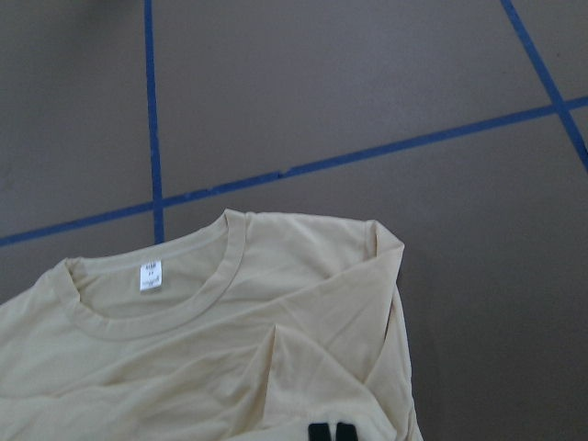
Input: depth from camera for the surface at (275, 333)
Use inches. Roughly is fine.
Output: 14 inches
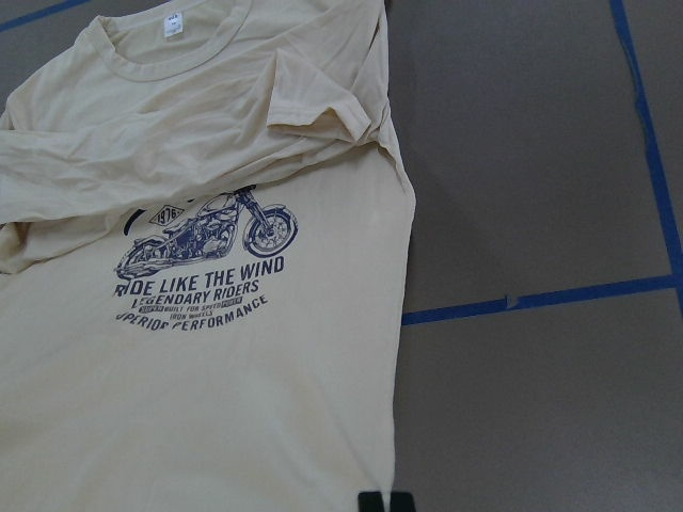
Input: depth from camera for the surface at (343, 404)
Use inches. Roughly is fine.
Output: 15 inches
